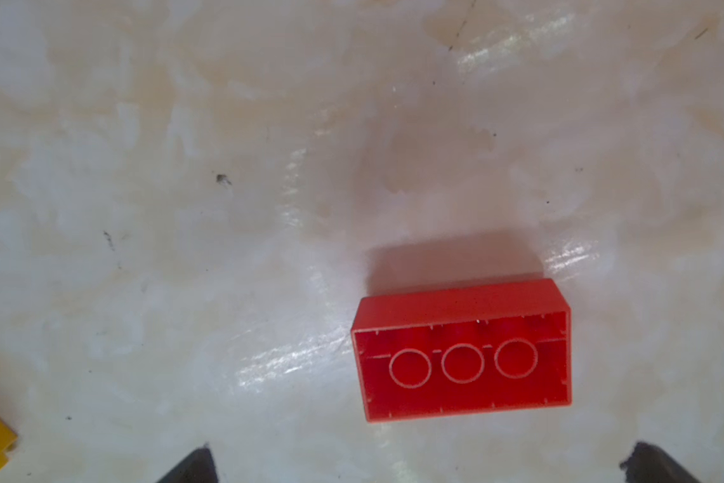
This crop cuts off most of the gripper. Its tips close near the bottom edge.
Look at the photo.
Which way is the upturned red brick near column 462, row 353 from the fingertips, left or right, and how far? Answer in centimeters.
1.3 centimeters to the right.
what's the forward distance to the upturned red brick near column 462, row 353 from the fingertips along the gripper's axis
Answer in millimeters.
Around 40 millimeters.
